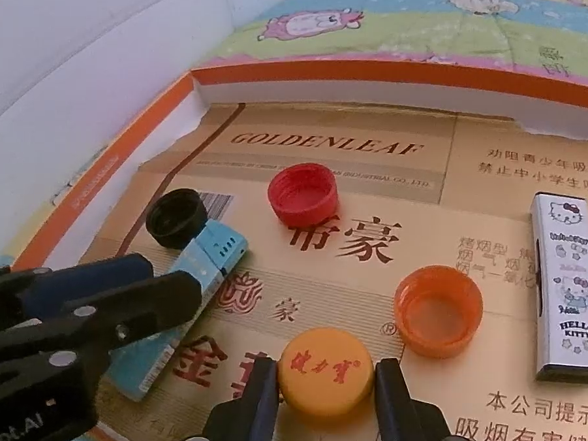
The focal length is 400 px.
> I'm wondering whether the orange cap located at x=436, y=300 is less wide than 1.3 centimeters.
No.
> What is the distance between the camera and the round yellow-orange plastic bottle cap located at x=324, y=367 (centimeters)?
Close to 11.8 centimeters.
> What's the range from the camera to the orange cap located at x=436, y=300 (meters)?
0.136 meters, roughly.
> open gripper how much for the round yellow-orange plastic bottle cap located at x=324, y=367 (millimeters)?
29 millimeters, roughly.
